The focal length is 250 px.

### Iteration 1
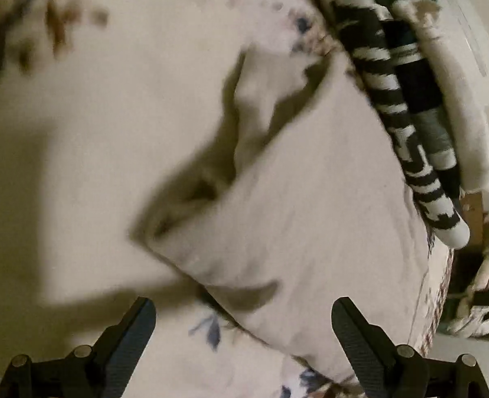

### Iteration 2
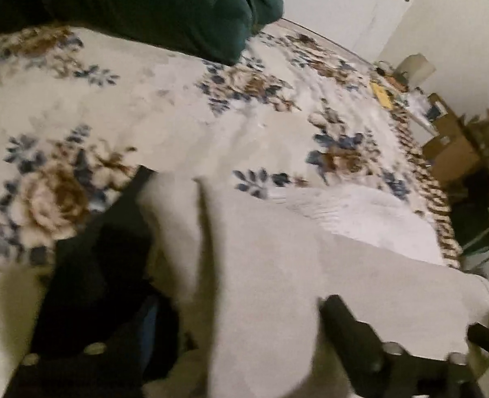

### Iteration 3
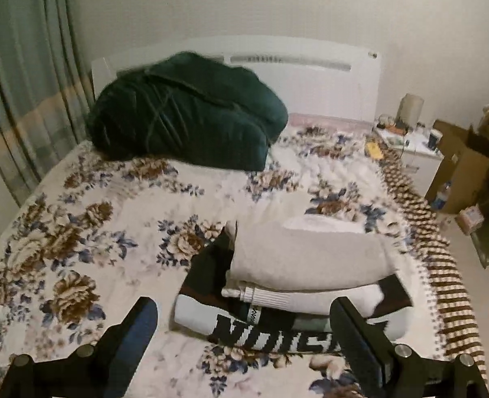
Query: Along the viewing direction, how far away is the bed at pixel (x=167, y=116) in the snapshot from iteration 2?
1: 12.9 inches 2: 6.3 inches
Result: 1: 12.9 inches
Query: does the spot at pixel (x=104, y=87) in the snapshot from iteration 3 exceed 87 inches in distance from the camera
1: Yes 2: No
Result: 2: No
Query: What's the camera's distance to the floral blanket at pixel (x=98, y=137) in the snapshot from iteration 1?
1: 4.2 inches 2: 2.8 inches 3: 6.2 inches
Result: 1: 4.2 inches
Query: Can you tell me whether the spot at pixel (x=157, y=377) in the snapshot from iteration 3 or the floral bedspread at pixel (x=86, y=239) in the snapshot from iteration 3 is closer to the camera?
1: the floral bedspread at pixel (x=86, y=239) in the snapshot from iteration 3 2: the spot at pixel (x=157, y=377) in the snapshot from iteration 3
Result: 2: the spot at pixel (x=157, y=377) in the snapshot from iteration 3
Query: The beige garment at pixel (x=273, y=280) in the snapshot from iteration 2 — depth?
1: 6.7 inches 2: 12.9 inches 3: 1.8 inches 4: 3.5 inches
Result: 4: 3.5 inches
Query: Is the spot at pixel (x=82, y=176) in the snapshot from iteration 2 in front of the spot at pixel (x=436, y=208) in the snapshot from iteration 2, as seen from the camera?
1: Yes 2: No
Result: 1: Yes
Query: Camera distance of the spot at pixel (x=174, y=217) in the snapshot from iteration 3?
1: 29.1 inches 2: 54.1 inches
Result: 1: 29.1 inches
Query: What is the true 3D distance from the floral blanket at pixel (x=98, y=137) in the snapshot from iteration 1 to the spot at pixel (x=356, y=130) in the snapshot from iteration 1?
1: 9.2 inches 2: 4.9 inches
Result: 1: 9.2 inches
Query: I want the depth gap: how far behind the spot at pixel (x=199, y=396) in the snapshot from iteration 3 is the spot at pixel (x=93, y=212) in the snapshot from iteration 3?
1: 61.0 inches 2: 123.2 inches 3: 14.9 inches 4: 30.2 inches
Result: 3: 14.9 inches
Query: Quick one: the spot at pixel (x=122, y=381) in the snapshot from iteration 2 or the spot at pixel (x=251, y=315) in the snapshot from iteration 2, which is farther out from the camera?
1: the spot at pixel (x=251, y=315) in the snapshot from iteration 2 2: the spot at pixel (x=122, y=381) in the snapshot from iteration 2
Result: 1: the spot at pixel (x=251, y=315) in the snapshot from iteration 2
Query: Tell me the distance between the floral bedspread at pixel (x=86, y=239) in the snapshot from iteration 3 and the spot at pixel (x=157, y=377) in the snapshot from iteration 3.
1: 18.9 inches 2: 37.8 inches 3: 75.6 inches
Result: 1: 18.9 inches
